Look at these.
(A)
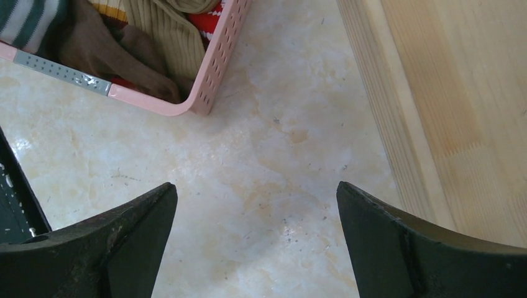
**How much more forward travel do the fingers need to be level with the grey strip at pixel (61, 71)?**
9.6 centimetres.

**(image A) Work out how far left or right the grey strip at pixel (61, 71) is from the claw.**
15.0 centimetres left.

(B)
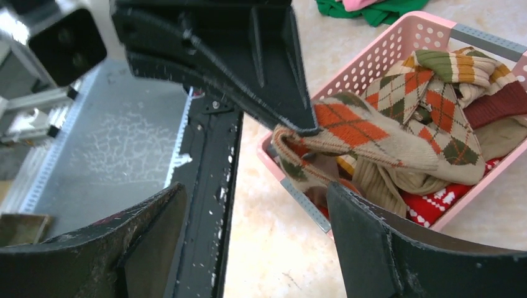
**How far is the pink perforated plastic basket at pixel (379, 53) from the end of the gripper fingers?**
32.4 centimetres.

